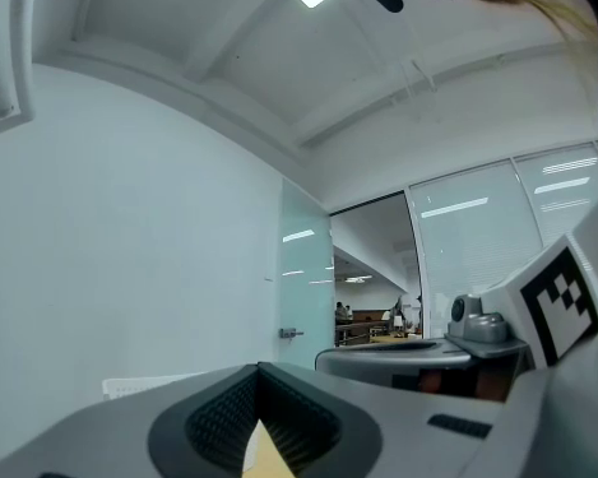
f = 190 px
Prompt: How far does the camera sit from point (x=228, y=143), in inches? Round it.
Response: 57

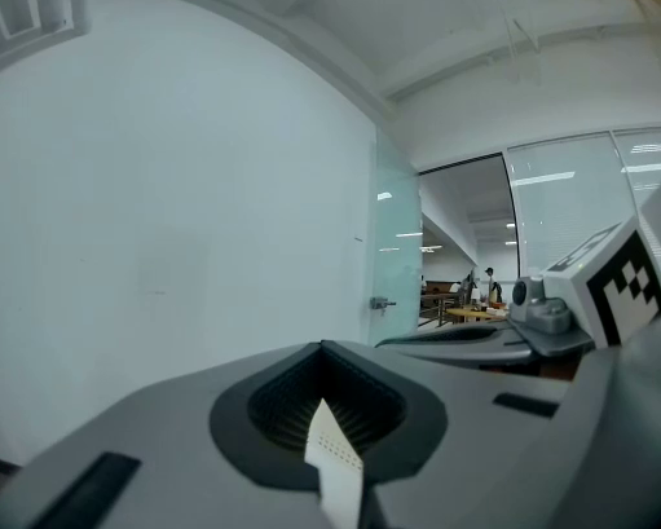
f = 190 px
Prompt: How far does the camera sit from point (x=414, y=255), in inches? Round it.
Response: 69

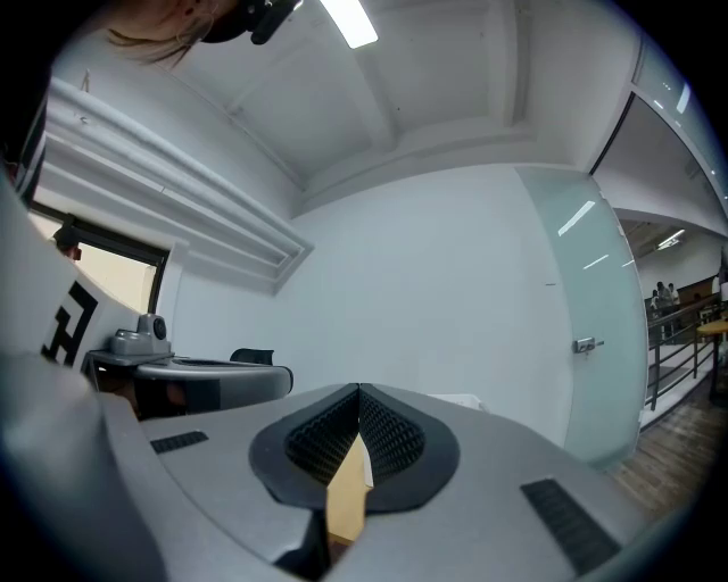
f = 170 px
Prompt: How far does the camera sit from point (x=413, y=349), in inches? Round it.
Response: 42

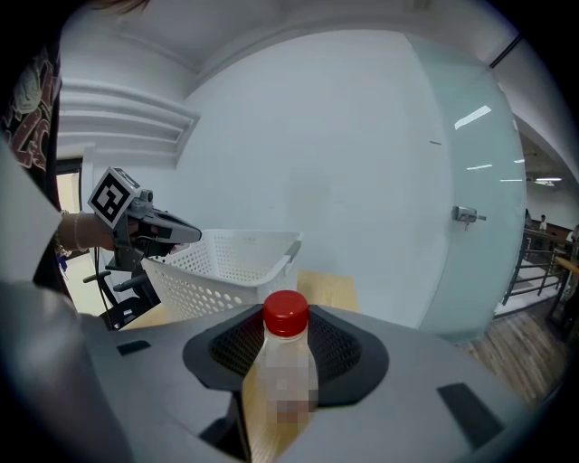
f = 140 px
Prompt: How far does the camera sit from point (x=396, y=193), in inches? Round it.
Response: 24

